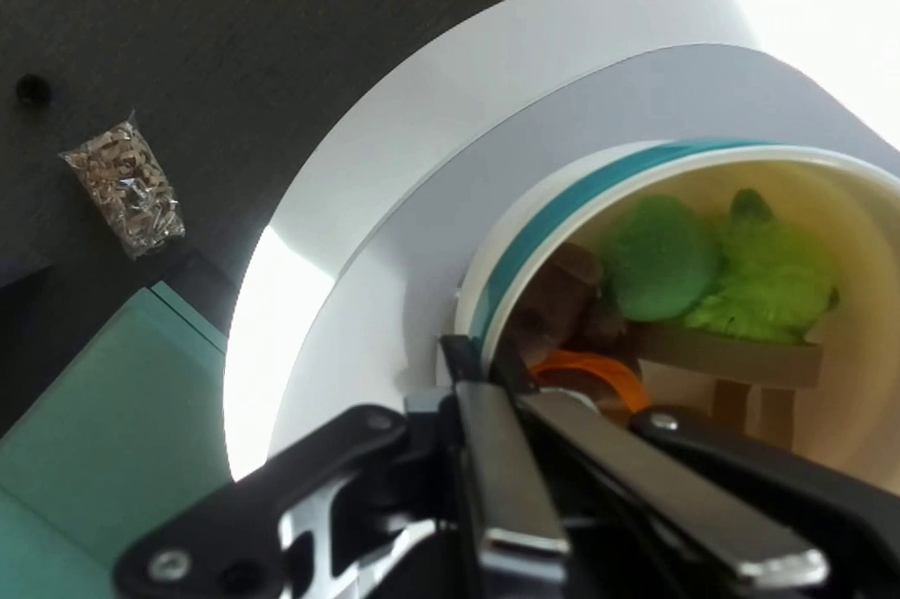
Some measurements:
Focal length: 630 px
narrower than 1 centimetre, the green ball?
no
